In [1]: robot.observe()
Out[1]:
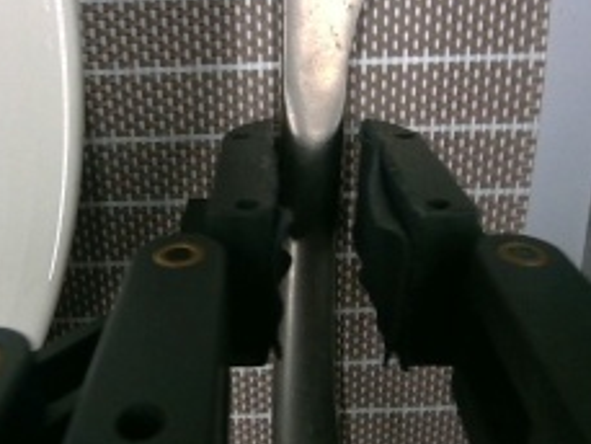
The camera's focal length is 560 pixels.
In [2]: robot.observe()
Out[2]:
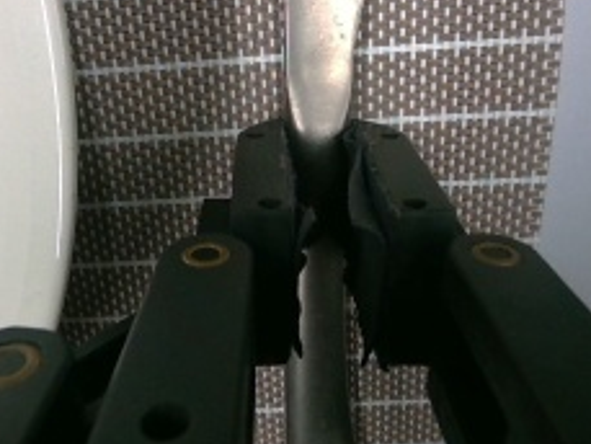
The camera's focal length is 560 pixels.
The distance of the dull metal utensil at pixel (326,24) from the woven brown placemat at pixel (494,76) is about 0.03 metres.
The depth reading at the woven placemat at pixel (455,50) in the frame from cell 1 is 0.10 metres.
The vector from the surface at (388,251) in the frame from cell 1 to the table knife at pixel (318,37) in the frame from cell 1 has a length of 0.04 metres.
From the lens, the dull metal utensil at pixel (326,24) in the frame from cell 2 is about 0.09 metres away.
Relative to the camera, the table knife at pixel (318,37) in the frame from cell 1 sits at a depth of 0.09 metres.
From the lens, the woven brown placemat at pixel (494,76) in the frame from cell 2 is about 0.10 metres away.
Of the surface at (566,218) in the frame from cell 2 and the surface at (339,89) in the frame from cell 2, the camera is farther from the surface at (566,218) in the frame from cell 2.
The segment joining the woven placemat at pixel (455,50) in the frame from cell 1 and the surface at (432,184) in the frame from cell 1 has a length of 0.04 metres.
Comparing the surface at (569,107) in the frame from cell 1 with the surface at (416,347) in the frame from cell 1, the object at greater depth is the surface at (569,107) in the frame from cell 1.
